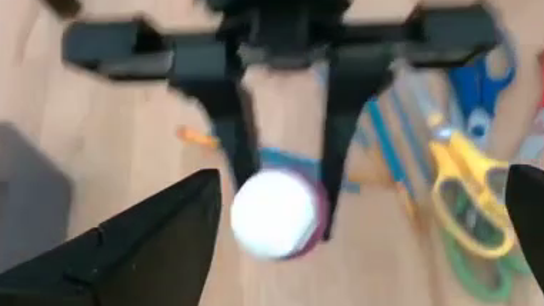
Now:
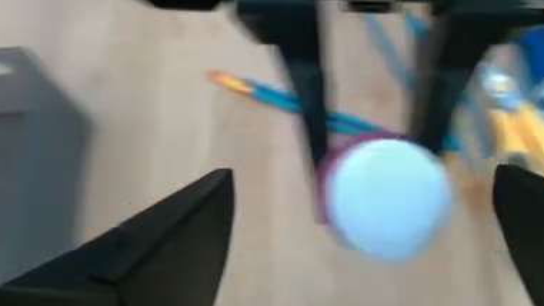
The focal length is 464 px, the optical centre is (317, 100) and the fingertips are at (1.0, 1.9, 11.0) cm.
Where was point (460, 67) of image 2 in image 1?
[345, 113]
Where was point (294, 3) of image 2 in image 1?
[212, 78]
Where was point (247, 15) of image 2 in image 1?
[180, 87]
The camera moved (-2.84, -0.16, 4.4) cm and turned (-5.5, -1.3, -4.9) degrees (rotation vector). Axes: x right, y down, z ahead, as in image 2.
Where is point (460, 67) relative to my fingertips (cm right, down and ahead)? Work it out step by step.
Same point in image 1: (345, 113)
Lens distortion: small
Corrected for the turn = (345, 113) rotated by (5.5, 1.3, 4.9) degrees = (356, 71)
Shift in x = 356 - 460 = -104 px
Pixels from centre = 356 - 317 = 39 px
Depth = (focal length × move right - pixels from centre × move ahead) / shift = (464 × (-2.84) - 39 × 4.4) / (-104) = (-1317.76 - 171.6) / (-104) = -1489.36 / (-104) = 14.3 cm
Right of the camera = (x - centre x) × depth / focal length = (460 - 317) × 14.3 / 464 = 4.4 cm
Down from the camera = (y - centre y) × depth / focal length = (67 - 100) × 14.3 / 464 = -1.0 cm
From the fingertips = (right, down, depth) - fingertips = (4.4, -1.0, 14.3) - (1.0, 1.9, 11.0) = (3.4, -2.9, 3.3) cm
If I closed now, would that point be between the fingertips? no
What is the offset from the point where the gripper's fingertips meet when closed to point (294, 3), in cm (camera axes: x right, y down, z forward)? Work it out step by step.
Same point in image 1: (212, 78)
Lens distortion: small
Corrected for the turn = (212, 78) rotated by (5.5, 1.3, 4.9) degrees = (226, 25)
Shift in x = 226 - 294 = -68 px
Pixels from centre = 226 - 317 = -91 px
Depth = (focal length × move right - pixels from centre × move ahead) / shift = (464 × (-2.84) - (-91) × 4.4) / (-68) = (-1317.76 - (-400.4)) / (-68) = -917.36 / (-68) = 13.5 cm
Right of the camera = (x - centre x) × depth / focal length = (294 - 317) × 13.5 / 464 = -0.7 cm
Down from the camera = (y - centre y) × depth / focal length = (3 - 100) × 13.5 / 464 = -2.8 cm
From the fingertips = (right, down, depth) - fingertips = (-0.7, -2.8, 13.5) - (1.0, 1.9, 11.0) = (-1.7, -4.7, 2.5) cm
If I closed now, would that point be between the fingertips? no
